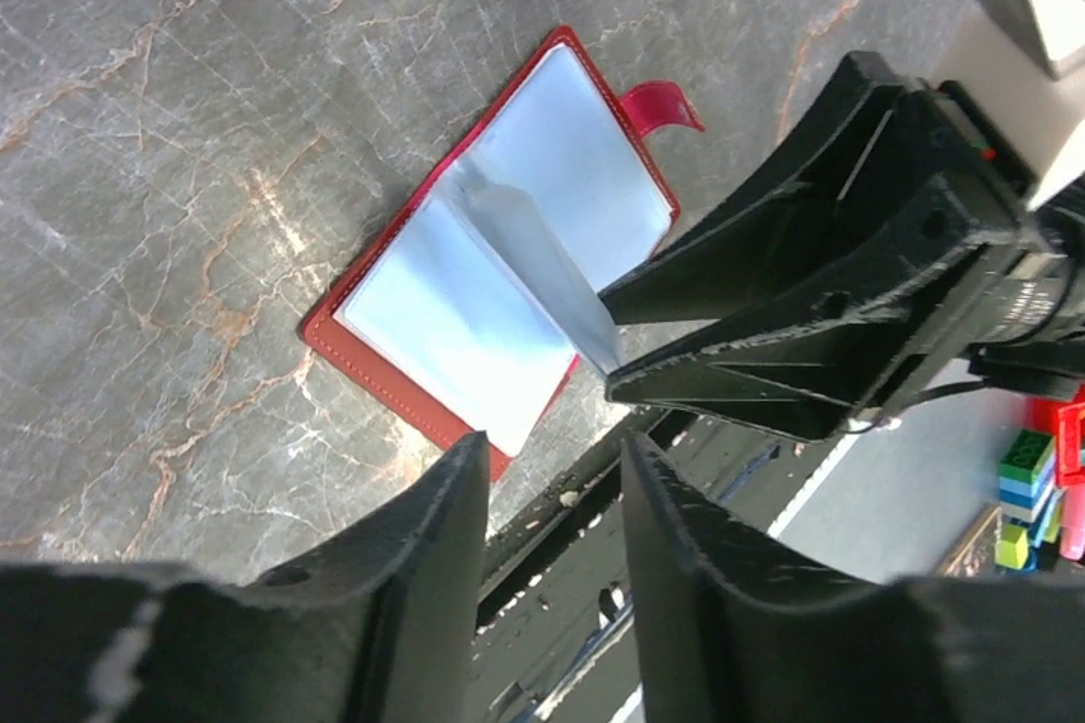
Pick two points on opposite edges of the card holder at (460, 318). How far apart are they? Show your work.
Real span ≈ 18.1 cm
Edges: (398, 413), (679, 90)
Apparent span = √((679 − 398)² + (413 − 90)²) = 428 px
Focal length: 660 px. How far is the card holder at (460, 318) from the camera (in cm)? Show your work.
Distance from the camera = focal length × real span / apparent span = 660 × 18.1 / 428 = 27.9 cm
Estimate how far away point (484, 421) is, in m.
0.272
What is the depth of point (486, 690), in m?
0.300
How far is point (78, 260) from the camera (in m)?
0.178
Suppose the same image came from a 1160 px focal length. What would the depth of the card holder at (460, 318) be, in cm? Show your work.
Distance from the camera = focal length × real span / apparent span = 1160 × 18.1 / 428 = 49.1 cm
